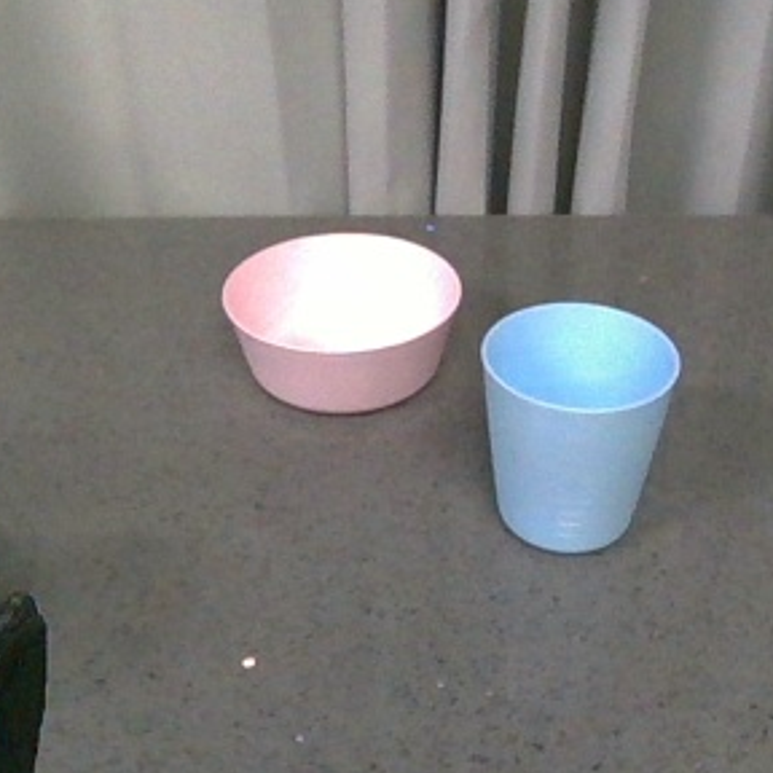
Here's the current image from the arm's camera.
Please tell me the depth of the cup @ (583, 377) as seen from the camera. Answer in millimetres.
It's 456 millimetres away.
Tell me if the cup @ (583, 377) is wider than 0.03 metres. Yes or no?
yes
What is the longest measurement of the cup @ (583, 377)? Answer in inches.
Maybe 4.0 inches.
